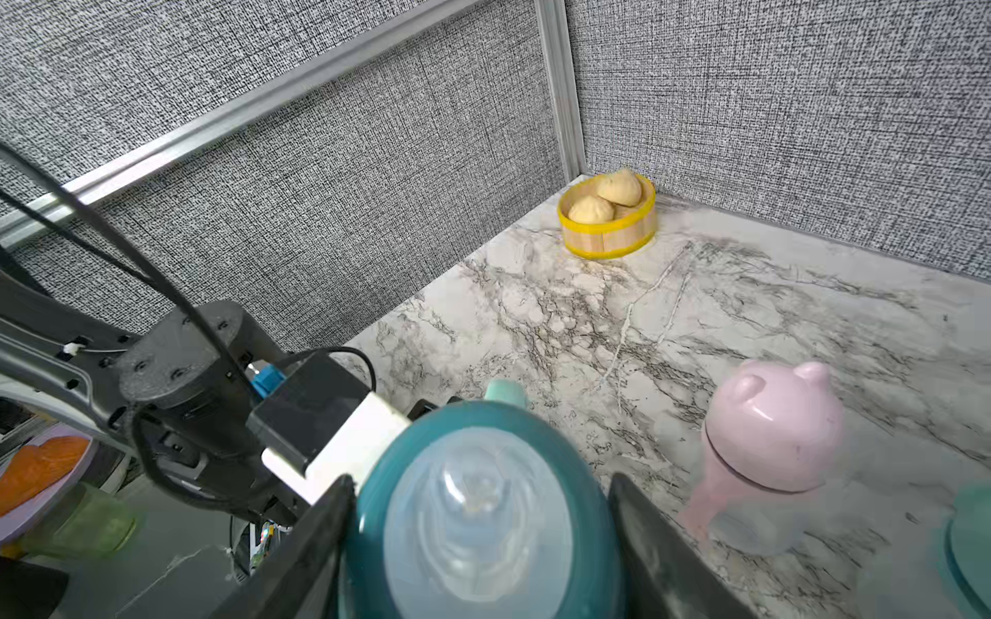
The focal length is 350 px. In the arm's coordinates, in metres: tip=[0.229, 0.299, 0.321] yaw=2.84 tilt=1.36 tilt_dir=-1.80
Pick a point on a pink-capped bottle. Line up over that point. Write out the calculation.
Pink-capped bottle: at (771, 429)
Where the gripper would land: (485, 498)
Gap right in the picture ≈ 0.130 m
Gap up in the picture ≈ 0.070 m
Picture right, in the arm's axes = (cos(yaw), sin(yaw)) = (cos(2.84), sin(2.84)) = (-0.955, 0.297)
Picture up, in the arm's axes = (-sin(yaw), cos(yaw)) = (-0.297, -0.955)
Move = gap right · picture right + gap up · picture up = 0.130 · (-0.955, 0.297) + 0.070 · (-0.297, -0.955) = (-0.145, -0.028) m
Goal = tip + move = (0.229, 0.299) + (-0.145, -0.028) = (0.084, 0.271) m
Length of the move = √((-0.145)² + (-0.028)²) = 0.148 m
Lined up already (within 0.02 m)? 0.148 ≥ 0.02, so no
